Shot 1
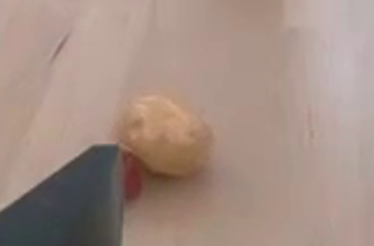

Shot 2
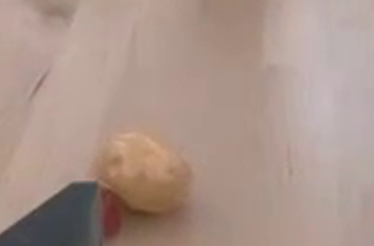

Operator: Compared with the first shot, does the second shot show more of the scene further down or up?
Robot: Up
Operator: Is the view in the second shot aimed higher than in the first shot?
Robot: Yes
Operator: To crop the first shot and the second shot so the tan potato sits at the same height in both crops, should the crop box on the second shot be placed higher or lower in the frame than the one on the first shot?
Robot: Lower
